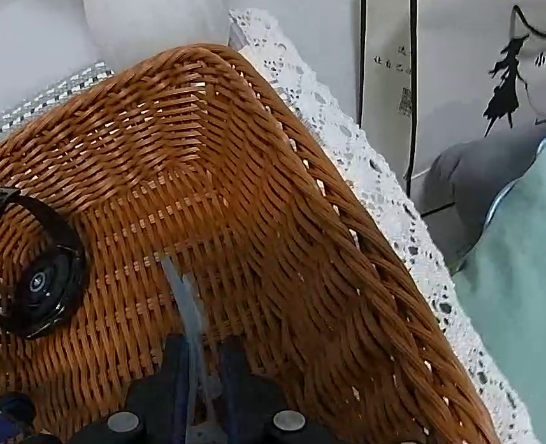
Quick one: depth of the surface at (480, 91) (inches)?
~13.3 inches

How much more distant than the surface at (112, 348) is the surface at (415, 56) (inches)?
~5.2 inches

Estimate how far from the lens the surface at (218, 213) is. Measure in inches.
~7.4 inches

